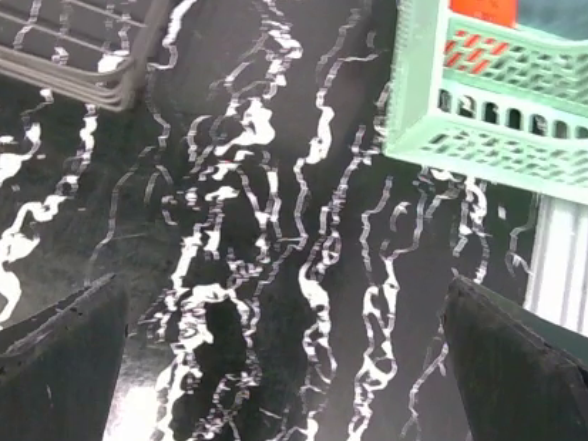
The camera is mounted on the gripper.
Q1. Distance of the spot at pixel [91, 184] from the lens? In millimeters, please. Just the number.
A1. 413

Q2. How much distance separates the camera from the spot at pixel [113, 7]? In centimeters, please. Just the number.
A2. 44.4

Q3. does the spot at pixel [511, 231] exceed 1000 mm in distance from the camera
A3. no

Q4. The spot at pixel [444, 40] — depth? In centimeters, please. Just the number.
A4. 43.0

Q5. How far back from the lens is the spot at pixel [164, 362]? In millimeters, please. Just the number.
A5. 398

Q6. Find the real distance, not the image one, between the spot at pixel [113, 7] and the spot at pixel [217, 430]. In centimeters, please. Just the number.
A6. 33.7

